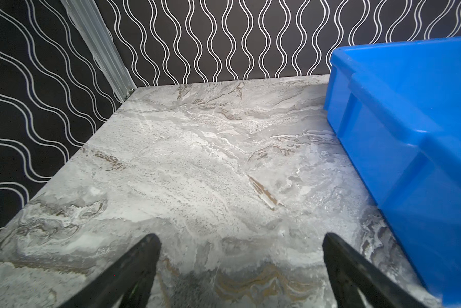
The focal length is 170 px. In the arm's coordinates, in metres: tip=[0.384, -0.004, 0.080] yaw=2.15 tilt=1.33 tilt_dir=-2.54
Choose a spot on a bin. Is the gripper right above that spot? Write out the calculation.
Bin: pixel (426, 119)
Going straight down, the gripper lands at: (249, 282)
Gap right in the picture ~ 0.127 m
Gap up in the picture ~ 0.057 m
Picture right, in the arm's axes = (cos(yaw), sin(yaw)) = (cos(2.15), sin(2.15)) = (-0.547, 0.837)
Picture up, in the arm's axes = (-sin(yaw), cos(yaw)) = (-0.837, -0.547)
Move = gap right * picture right + gap up * picture up = 0.127 * (-0.547, 0.837) + 0.057 * (-0.837, -0.547) = (-0.117, 0.075) m
Target = tip + move = (0.384, -0.004) + (-0.117, 0.075) = (0.267, 0.071) m
Length of the move = sqrt((-0.117)**2 + 0.075**2) = 0.139 m
Lined up (within 0.02 m)? 0.139 >= 0.02, so no
